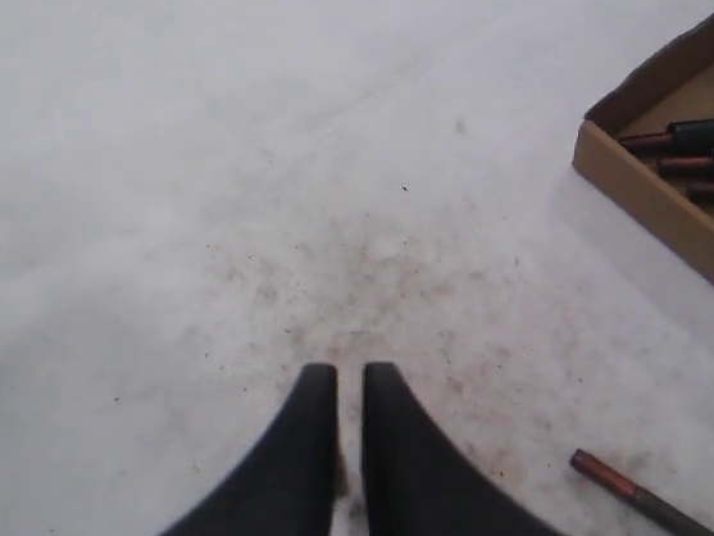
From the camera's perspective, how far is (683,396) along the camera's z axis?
0.986 feet

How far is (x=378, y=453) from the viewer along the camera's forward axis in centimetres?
10.6

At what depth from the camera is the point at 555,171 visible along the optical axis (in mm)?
356

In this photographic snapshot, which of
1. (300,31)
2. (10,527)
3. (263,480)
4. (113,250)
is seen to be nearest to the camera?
(263,480)

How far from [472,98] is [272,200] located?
0.14 metres

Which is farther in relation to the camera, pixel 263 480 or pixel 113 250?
pixel 113 250

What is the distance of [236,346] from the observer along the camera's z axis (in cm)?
33.5

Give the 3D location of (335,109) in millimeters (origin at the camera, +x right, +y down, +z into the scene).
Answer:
(-14, -100, 392)

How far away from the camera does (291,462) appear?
83 millimetres

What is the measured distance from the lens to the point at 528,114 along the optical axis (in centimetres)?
37.3

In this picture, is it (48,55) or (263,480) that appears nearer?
(263,480)

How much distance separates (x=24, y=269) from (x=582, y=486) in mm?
321

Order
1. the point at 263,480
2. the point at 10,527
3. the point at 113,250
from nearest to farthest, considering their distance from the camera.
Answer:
the point at 263,480 → the point at 10,527 → the point at 113,250

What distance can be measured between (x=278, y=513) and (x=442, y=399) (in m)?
0.25

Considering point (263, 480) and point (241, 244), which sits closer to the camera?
point (263, 480)

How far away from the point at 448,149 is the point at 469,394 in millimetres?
144

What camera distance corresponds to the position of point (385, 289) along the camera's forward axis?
1.110ft

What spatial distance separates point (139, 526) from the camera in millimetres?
304

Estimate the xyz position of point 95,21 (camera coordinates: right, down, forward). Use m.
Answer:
(-0.192, -0.181, 0.453)

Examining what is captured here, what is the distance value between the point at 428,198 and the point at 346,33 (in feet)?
0.46

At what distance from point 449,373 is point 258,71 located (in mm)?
236

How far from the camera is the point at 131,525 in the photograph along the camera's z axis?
305 millimetres

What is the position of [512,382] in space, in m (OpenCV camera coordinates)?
(0.075, 0.056, 0.311)
